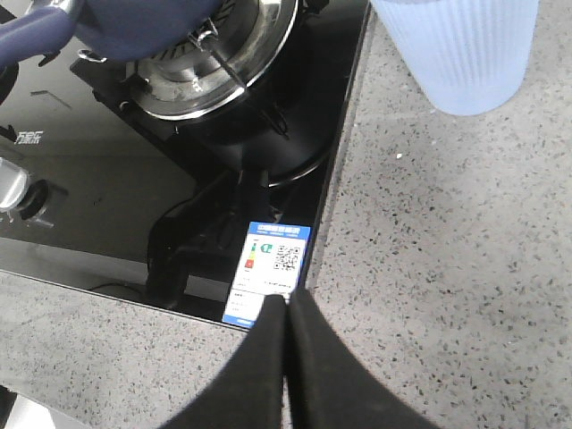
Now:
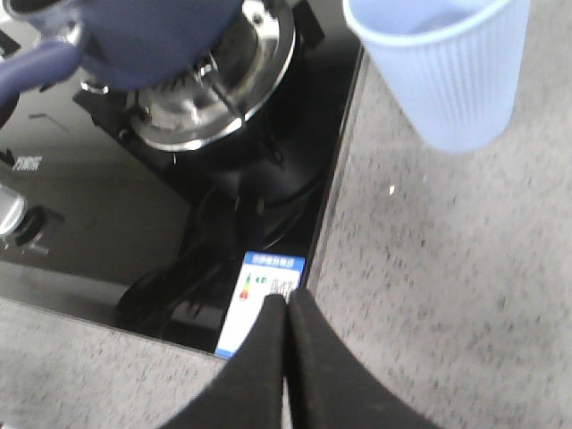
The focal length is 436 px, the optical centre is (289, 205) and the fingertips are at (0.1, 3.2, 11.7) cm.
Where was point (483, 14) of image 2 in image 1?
out of view
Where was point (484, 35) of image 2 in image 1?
out of view
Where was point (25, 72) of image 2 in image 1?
[17, 40]
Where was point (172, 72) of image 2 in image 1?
[171, 40]
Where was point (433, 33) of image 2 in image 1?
out of view
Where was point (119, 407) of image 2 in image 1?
[128, 374]
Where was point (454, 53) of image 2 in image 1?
[467, 7]
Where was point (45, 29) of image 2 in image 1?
out of view
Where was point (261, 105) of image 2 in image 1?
[263, 72]
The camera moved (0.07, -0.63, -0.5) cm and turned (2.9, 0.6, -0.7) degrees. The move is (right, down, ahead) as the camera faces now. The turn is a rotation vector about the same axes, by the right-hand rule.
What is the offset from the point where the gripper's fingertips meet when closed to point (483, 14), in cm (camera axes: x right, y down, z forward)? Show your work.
In image 1: out of view, so can't triangulate
Estimated depth ≈ 17.2 cm
Right of the camera ≈ 7.5 cm
Down from the camera ≈ -7.4 cm
From the fingertips = (right, down, depth) − fingertips = (7.5, -7.4, 17.2) − (0.1, 3.2, 11.7) = (7.4, -10.6, 5.5) cm
Would the fingertips close on that exact spot? no
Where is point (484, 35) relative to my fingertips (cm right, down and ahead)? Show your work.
In image 1: out of view, so can't triangulate
Estimated depth ≈ 18.0 cm
Right of the camera = (x − centre x) × depth / focal length = (484 − 289) × 18.0 / 436 = 8.1 cm
Down from the camera = (y − centre y) × depth / focal length = (35 − 205) × 18.0 / 436 = -7.0 cm
From the fingertips = (right, down, depth) − fingertips = (8.1, -7.0, 18.0) − (0.1, 3.2, 11.7) = (8.0, -10.2, 6.3) cm
Would the fingertips close on that exact spot? no
